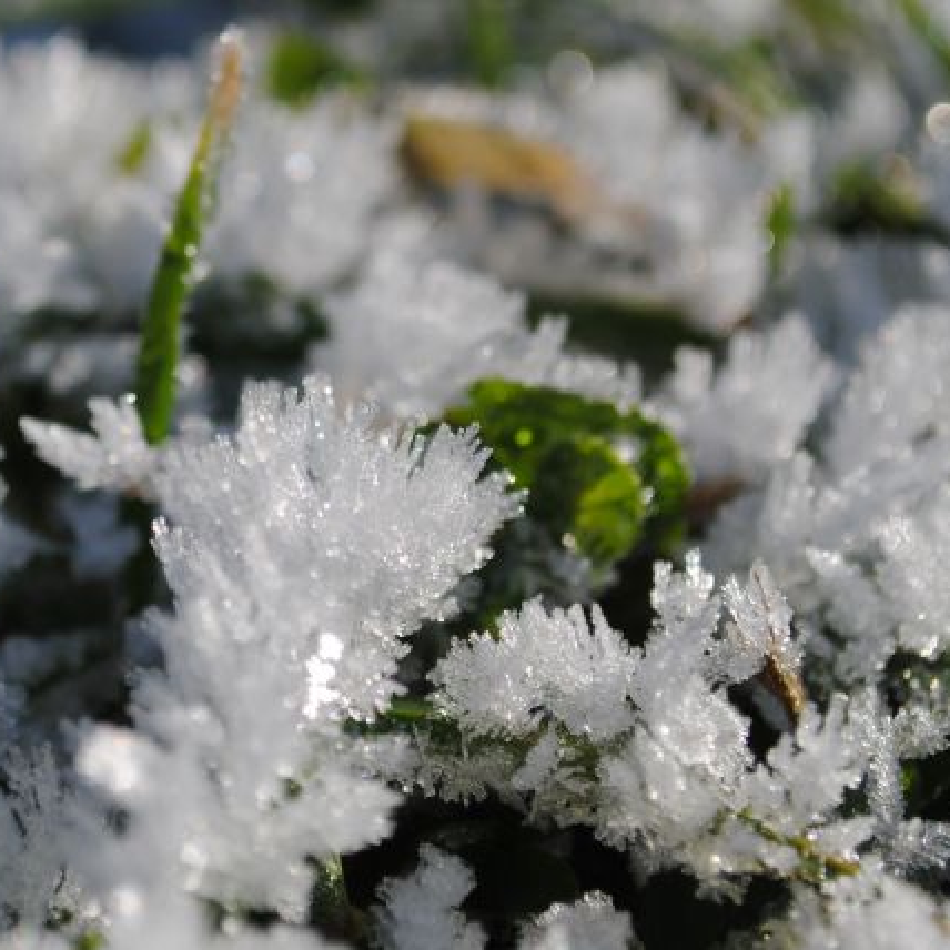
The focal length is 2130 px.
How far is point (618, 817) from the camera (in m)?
0.14
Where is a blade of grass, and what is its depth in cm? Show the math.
Pixel: (183, 249)
Edges: (143, 431), (231, 32)
Apparent span = √((231 - 143)² + (431 - 32)²) = 409 px
Real span ≈ 3.2 cm
Depth = focal length × real span / apparent span = 2130 × 3.2 / 409 = 16.7 cm
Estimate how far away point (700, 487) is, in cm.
16.9
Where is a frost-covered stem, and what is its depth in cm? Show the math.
Pixel: (589, 760)
Edges: (389, 706), (855, 866)
Apparent span = √((855 - 389)² + (866 - 706)²) = 493 px
Real span ≈ 3.2 cm
Depth = focal length × real span / apparent span = 2130 × 3.2 / 493 = 13.8 cm
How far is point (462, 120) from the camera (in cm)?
24.4
